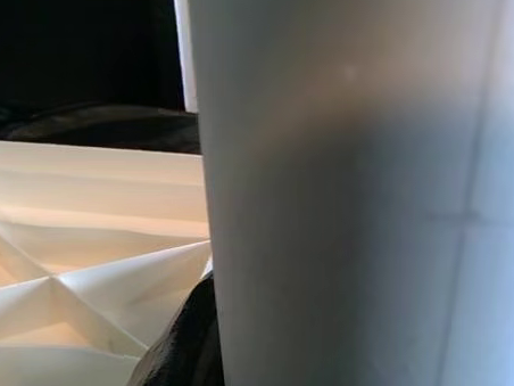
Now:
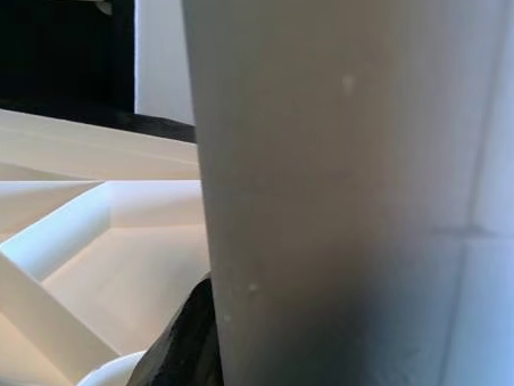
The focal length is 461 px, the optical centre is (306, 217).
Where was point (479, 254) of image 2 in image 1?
moved
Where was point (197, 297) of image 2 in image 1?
on the gripper
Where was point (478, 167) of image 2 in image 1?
moved
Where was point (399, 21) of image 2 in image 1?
out of view
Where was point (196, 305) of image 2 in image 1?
on the gripper
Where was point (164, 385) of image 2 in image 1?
on the gripper
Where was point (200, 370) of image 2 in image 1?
on the gripper
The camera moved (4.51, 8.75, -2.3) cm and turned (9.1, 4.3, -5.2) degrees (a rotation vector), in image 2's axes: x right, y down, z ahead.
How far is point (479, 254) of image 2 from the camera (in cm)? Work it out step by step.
Same point in image 1: it moved, so can't triangulate
Estimated depth: about 5.3 cm
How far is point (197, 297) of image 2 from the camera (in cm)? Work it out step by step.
Same point in image 1: it moves with the camera, so can't triangulate
Estimated depth: about 7.1 cm
